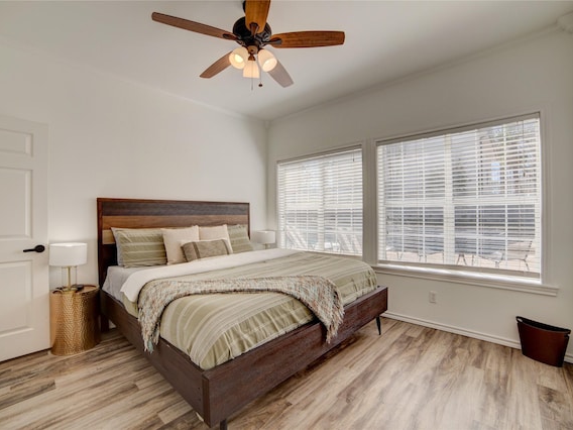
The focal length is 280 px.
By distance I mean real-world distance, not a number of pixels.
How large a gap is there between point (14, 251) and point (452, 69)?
15.0ft

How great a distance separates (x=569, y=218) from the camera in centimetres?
234

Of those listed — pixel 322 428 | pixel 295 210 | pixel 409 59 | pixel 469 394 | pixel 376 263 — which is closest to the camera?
pixel 322 428

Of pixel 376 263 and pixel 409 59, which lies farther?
pixel 376 263

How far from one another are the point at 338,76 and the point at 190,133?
6.82 feet

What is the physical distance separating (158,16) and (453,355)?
3442 millimetres

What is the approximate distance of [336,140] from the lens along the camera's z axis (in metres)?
3.90

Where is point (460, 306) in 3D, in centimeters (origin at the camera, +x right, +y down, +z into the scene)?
(180, 95, 287)

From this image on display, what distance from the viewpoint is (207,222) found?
3942mm

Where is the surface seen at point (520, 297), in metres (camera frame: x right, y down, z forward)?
(2.16, 0.76, 2.56)

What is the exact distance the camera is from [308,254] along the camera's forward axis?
3.42 meters

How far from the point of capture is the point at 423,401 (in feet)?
6.13

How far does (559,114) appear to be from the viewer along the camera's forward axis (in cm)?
238

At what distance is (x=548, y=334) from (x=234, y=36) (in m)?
3.39

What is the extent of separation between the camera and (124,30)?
2398 mm

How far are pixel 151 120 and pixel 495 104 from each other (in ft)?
12.4

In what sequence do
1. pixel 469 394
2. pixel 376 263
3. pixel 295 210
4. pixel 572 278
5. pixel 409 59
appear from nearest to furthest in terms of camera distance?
pixel 469 394
pixel 572 278
pixel 409 59
pixel 376 263
pixel 295 210

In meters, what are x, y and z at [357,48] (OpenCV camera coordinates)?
(0.68, -1.59, 2.67)

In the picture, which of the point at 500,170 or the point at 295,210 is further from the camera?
the point at 295,210

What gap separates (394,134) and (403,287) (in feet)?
5.95

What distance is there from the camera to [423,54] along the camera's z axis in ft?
9.08

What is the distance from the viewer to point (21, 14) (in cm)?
222

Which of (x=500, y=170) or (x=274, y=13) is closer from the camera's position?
(x=274, y=13)
